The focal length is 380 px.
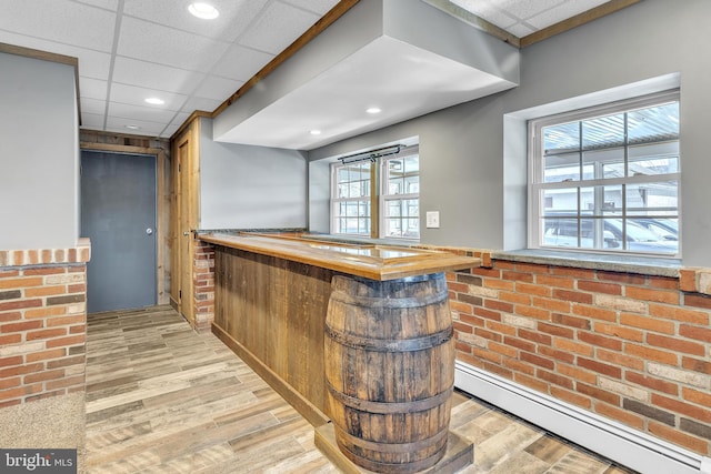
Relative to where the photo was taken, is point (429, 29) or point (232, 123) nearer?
point (429, 29)

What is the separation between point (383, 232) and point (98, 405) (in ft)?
8.80

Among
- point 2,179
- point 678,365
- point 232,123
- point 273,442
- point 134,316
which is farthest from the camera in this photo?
point 134,316

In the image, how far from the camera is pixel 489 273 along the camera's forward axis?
8.13ft

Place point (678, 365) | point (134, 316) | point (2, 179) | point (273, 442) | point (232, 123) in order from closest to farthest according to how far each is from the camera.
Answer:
1. point (678, 365)
2. point (273, 442)
3. point (2, 179)
4. point (232, 123)
5. point (134, 316)

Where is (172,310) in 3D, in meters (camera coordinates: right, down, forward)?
(-2.28, 0.91, 4.79)

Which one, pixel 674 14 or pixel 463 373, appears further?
pixel 463 373

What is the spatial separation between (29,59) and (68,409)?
7.22ft

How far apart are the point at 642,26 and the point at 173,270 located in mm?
5022

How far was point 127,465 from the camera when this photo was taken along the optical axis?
1.79 meters

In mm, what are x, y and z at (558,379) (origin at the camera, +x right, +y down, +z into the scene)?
(1114, 781, 2109)

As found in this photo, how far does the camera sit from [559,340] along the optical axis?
211cm

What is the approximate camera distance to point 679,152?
1849 mm

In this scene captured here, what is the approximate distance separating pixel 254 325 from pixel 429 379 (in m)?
1.70

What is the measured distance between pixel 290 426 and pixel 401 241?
74.7 inches

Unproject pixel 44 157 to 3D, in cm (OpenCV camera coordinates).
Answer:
(-202, -52, 250)

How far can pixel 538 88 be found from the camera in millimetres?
2277

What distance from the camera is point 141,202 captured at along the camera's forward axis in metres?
4.94

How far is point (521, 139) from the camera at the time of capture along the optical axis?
2.55 meters

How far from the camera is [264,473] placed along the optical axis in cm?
175

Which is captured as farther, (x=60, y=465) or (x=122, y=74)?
(x=122, y=74)

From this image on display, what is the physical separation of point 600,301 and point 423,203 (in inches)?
55.8

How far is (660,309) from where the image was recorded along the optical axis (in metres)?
1.72
